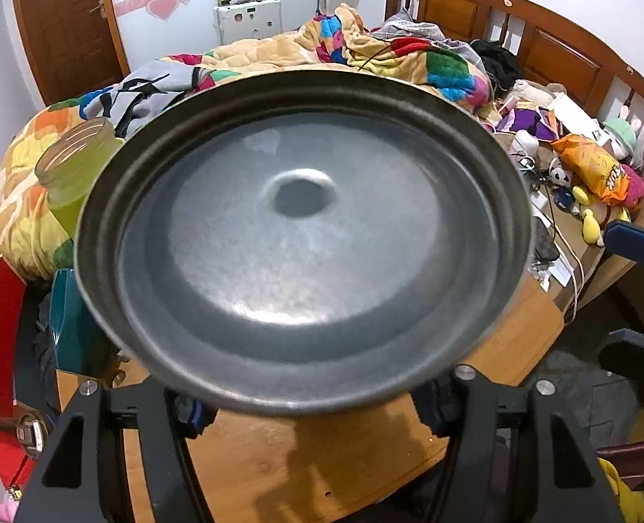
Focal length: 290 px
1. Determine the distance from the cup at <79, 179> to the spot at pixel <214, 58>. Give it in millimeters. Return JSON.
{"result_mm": 1065}
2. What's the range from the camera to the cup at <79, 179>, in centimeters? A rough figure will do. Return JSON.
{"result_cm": 10}
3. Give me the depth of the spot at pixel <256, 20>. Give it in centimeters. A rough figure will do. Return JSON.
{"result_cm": 119}
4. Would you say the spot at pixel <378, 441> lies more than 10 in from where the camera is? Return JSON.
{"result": false}
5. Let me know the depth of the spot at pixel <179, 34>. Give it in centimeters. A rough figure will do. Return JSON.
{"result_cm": 135}
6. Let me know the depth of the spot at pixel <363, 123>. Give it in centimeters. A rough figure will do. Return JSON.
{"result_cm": 15}
